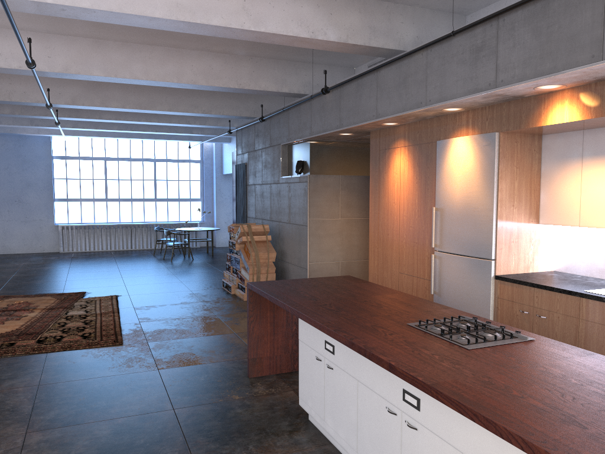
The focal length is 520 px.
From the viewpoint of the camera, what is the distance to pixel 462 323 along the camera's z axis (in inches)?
137

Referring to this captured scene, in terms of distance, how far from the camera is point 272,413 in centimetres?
440

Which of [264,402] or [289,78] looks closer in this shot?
[264,402]

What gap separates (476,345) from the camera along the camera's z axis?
3.03m

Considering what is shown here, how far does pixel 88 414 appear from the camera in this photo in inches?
172

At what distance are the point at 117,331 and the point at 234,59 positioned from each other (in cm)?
436

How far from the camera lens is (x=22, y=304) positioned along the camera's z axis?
8491mm

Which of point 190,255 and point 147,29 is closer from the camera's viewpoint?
point 147,29

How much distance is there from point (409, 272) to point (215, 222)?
12516mm

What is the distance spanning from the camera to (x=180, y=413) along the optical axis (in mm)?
4391

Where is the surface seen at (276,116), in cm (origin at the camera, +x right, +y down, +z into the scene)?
(-88, -221, 950)

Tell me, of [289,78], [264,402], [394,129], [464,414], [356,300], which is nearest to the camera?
[464,414]

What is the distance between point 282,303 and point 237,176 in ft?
26.8

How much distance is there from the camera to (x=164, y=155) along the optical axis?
57.8 feet

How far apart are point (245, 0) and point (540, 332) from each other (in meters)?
4.22

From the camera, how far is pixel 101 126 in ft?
44.0

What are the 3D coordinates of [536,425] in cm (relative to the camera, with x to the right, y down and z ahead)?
(81, 71, 199)

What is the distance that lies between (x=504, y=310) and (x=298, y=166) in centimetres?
459

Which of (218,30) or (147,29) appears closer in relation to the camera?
(218,30)

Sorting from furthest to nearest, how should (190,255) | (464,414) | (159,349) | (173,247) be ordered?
(190,255)
(173,247)
(159,349)
(464,414)

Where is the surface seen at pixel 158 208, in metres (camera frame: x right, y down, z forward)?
(-5.61, -1.01, 17.66)

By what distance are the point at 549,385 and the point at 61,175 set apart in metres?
17.0

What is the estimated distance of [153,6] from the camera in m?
4.84
